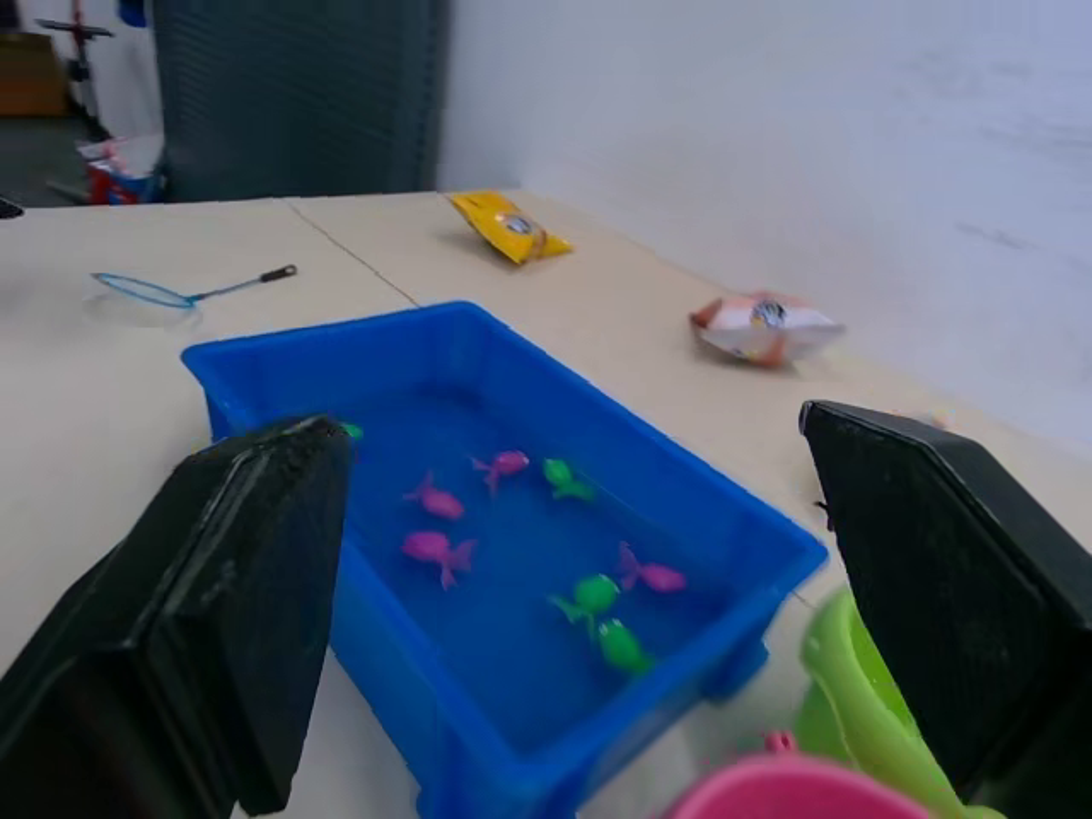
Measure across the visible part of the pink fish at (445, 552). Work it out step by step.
Real span ≈ 3.0 cm
Edges: (423, 533), (467, 571)
Span in the image = √((467 - 423)² + (571 - 533)²) = 58 px
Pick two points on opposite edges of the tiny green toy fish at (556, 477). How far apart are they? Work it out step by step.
Real span ≈ 3.1 cm
Edges: (542, 464), (580, 499)
Span in the image = √((580 - 542)² + (499 - 464)²) = 52 px
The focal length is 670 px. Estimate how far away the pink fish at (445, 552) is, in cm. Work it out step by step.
Distance from the camera = focal length × real span / span in the image = 670 × 3.0 / 58 = 34.7 cm
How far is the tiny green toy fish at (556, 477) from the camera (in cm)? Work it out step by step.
Distance from the camera = focal length × real span / span in the image = 670 × 3.1 / 52 = 39.9 cm
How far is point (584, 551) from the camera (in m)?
0.360
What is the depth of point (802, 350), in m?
0.651
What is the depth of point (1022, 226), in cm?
65.7
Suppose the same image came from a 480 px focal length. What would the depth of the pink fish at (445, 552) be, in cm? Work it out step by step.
Distance from the camera = focal length × real span / span in the image = 480 × 3.0 / 58 = 24.8 cm
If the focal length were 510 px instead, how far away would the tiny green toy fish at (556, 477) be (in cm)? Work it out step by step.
Distance from the camera = focal length × real span / span in the image = 510 × 3.1 / 52 = 30.4 cm
